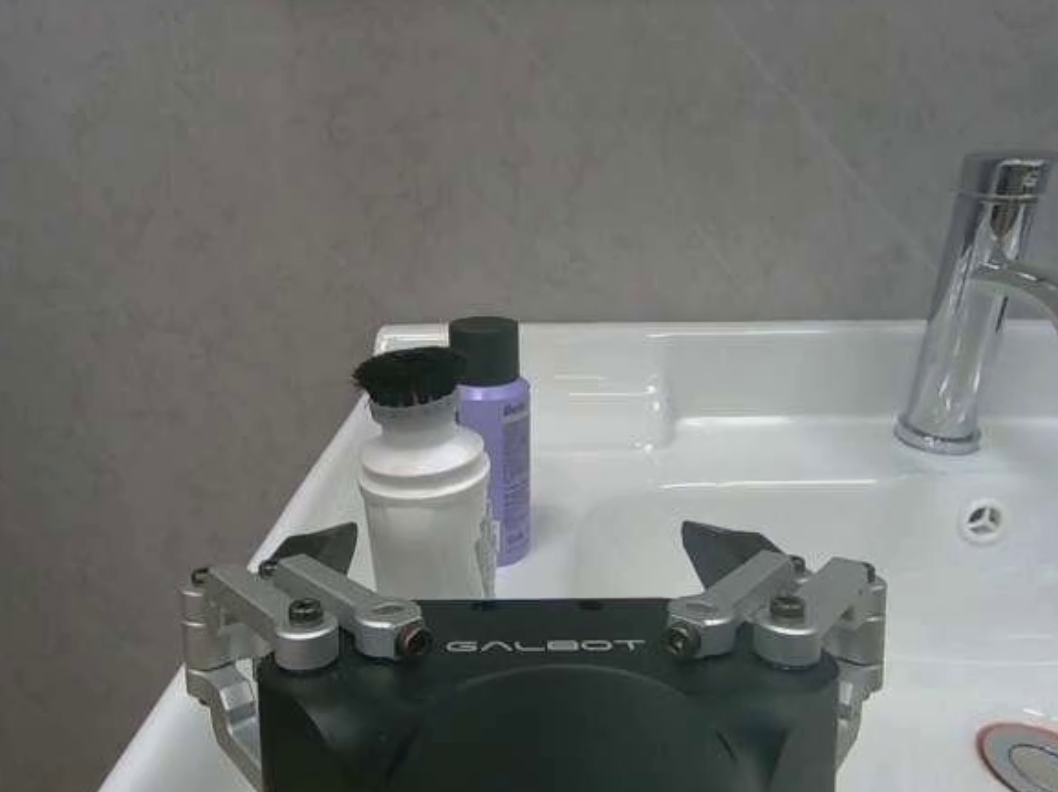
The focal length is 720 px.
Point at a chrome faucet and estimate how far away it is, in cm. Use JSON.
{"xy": [976, 310], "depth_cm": 42.8}
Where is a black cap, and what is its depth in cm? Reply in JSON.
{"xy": [485, 352], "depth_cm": 32.4}
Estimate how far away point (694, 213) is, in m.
0.503
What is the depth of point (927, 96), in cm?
46.8
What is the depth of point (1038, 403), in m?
0.506
